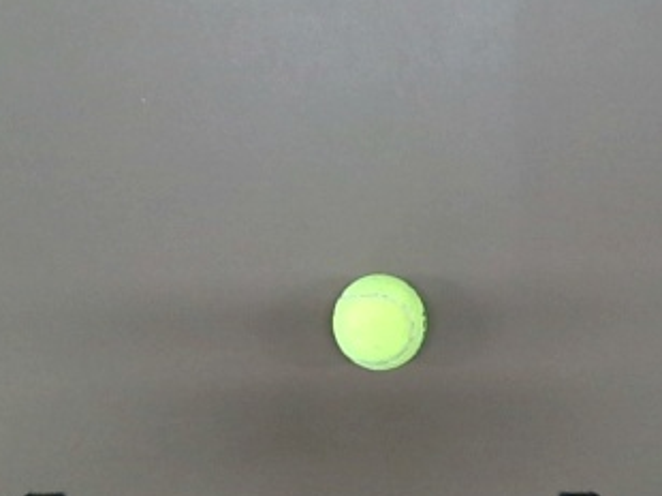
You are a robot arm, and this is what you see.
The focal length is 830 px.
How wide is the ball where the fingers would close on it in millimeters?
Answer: 63
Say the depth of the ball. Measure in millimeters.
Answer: 561
